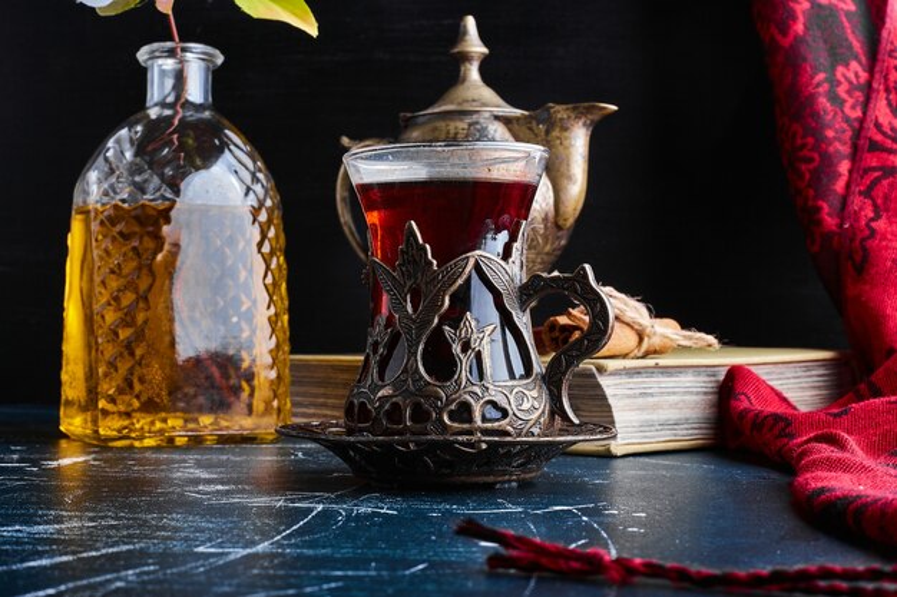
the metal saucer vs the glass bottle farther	glass bottle
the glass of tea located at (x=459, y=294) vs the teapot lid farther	teapot lid
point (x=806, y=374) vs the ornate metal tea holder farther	point (x=806, y=374)
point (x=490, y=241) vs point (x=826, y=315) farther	point (x=826, y=315)
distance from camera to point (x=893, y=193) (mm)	837
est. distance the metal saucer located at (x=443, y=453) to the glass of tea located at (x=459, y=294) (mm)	51
